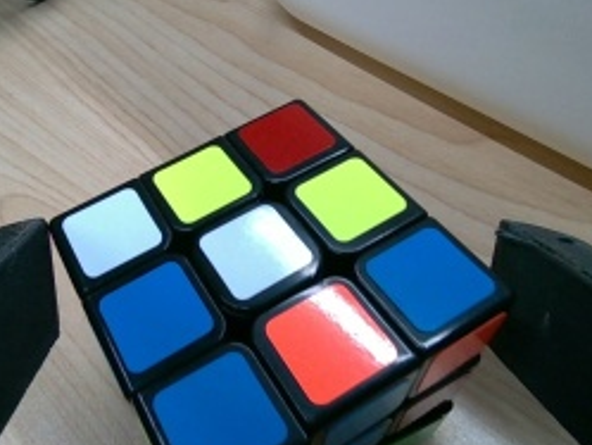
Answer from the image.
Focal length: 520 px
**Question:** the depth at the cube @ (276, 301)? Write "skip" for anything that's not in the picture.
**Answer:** 2.7 inches

